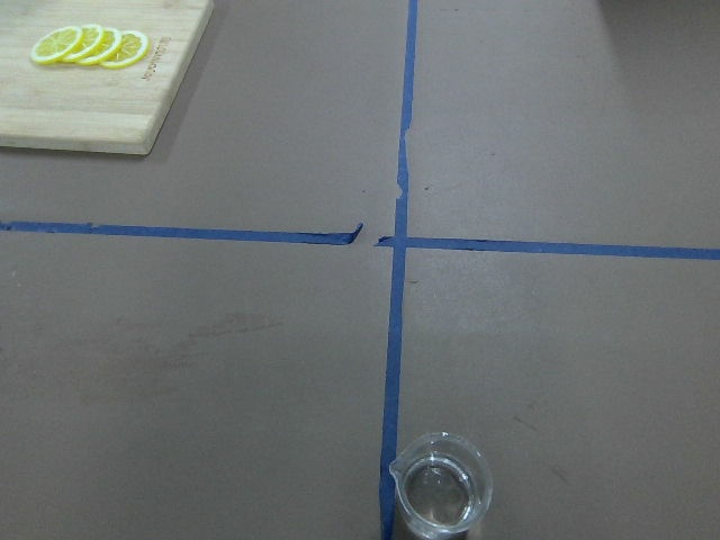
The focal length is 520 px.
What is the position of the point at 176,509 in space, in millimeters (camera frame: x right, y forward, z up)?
(-115, 323, -150)

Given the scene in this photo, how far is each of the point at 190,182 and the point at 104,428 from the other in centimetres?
21.9

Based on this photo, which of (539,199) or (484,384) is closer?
(484,384)

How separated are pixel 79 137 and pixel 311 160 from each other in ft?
0.706

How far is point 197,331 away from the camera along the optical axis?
388 millimetres

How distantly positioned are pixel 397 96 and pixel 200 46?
230mm

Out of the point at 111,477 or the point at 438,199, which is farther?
the point at 438,199

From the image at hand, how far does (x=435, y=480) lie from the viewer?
0.324 metres

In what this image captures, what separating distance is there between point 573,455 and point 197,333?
0.894 ft

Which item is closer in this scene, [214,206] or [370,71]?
[214,206]

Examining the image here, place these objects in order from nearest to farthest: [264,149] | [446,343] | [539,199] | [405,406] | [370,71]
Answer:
[405,406]
[446,343]
[539,199]
[264,149]
[370,71]

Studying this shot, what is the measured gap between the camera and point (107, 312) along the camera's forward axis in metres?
0.399

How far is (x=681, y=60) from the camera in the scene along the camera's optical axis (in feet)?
1.743

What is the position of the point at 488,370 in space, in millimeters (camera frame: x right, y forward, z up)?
(89, 364, -72)

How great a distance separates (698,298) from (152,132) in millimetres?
482

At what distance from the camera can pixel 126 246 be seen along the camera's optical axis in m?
0.432

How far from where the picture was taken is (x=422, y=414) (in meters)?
0.350

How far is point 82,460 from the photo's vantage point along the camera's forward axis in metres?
0.341

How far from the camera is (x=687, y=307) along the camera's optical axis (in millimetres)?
384

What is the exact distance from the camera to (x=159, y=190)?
1.519 ft

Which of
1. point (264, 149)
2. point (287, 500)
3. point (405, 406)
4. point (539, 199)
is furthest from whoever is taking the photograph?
point (264, 149)

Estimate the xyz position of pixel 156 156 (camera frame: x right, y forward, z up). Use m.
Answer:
(-0.191, 0.486, 0.104)

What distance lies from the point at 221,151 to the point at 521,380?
0.331 m
